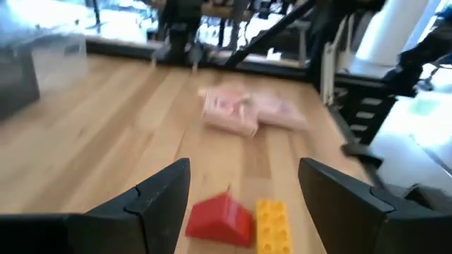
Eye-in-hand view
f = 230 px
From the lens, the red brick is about 20.8 cm away.
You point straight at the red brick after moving 1.7 cm left and 9.1 cm down.
